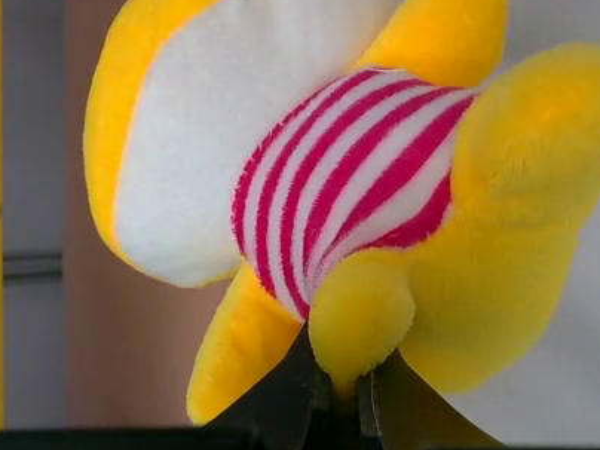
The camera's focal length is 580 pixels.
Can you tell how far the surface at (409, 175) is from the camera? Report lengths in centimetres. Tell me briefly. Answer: The scene depth at the surface at (409, 175) is 12.2 cm.
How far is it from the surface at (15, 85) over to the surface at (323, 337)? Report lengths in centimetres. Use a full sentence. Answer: The distance from the surface at (15, 85) to the surface at (323, 337) is 48.9 cm.
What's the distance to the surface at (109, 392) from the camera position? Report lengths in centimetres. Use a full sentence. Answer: From the viewpoint of this photo, the surface at (109, 392) is 41.4 cm away.
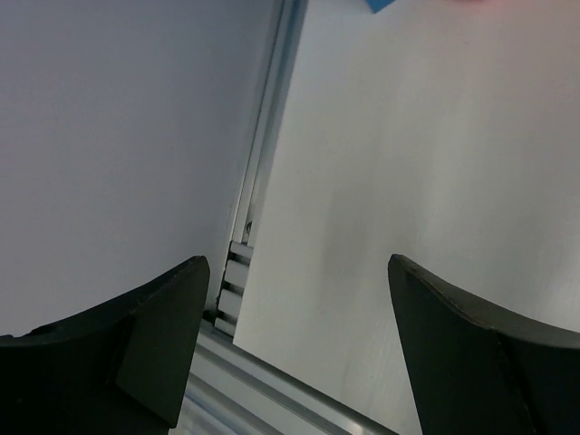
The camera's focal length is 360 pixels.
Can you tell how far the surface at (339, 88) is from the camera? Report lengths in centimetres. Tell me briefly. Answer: The scene depth at the surface at (339, 88) is 27.3 cm.
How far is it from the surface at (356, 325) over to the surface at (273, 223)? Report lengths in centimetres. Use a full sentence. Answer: The distance from the surface at (356, 325) to the surface at (273, 223) is 10.7 cm.
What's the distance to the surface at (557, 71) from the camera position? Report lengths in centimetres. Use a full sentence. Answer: From the viewpoint of this photo, the surface at (557, 71) is 19.8 cm away.
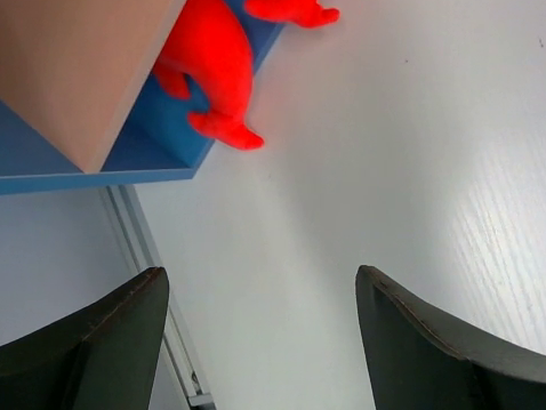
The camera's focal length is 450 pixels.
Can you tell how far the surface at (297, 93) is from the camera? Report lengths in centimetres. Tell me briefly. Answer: The scene depth at the surface at (297, 93) is 36.5 cm.
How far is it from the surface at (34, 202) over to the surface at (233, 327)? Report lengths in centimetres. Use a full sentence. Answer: The distance from the surface at (34, 202) to the surface at (233, 327) is 22.2 cm.
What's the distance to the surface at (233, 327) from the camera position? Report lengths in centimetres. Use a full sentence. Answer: From the viewpoint of this photo, the surface at (233, 327) is 40.7 cm away.
